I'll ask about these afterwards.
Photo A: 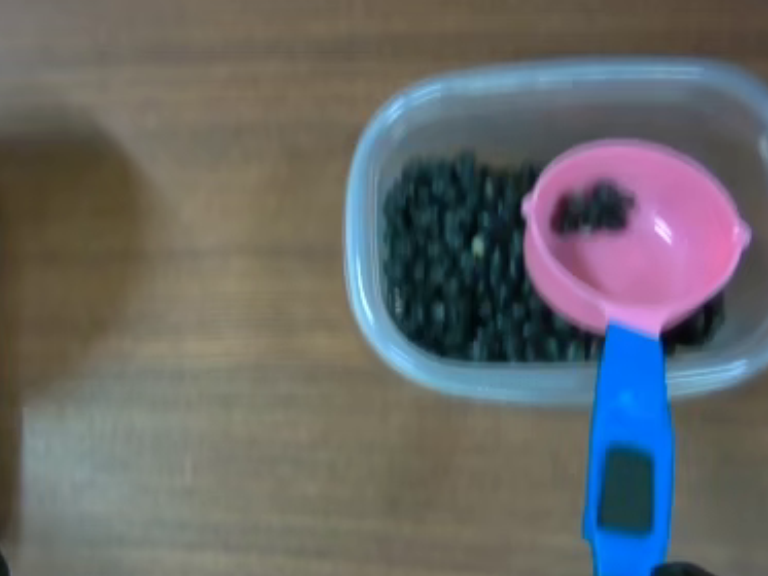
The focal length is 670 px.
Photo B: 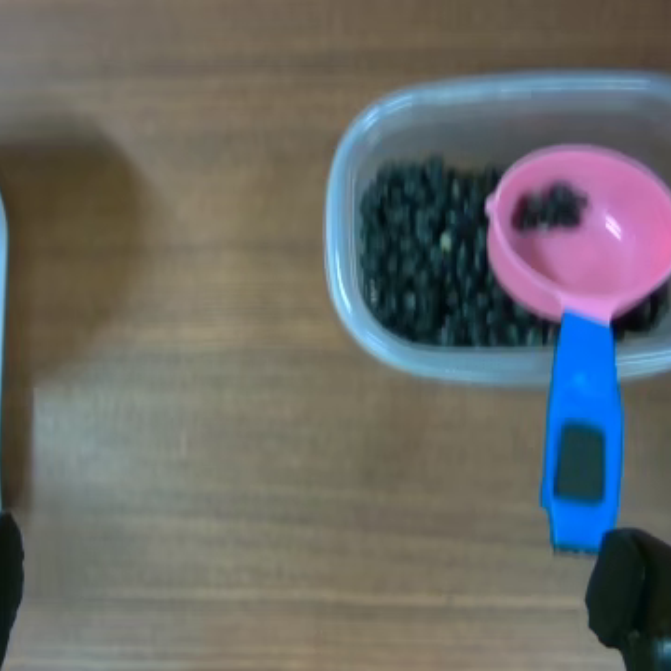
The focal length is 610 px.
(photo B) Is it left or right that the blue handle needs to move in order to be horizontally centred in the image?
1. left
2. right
1.

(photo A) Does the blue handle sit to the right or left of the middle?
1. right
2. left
1.

